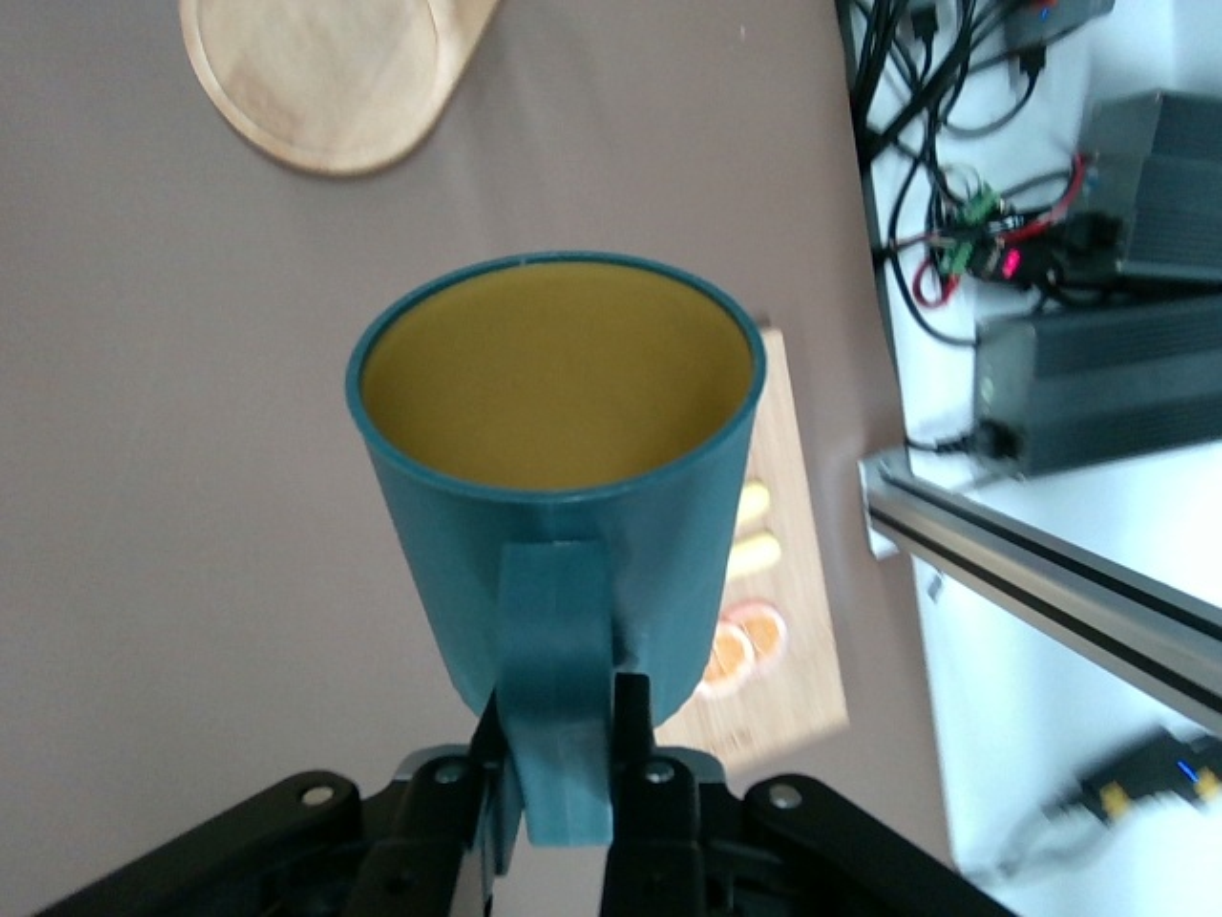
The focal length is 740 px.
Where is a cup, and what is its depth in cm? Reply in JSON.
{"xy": [554, 402], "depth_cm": 19.4}
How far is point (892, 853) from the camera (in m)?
0.097
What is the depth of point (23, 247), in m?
0.392
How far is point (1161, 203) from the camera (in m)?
0.517
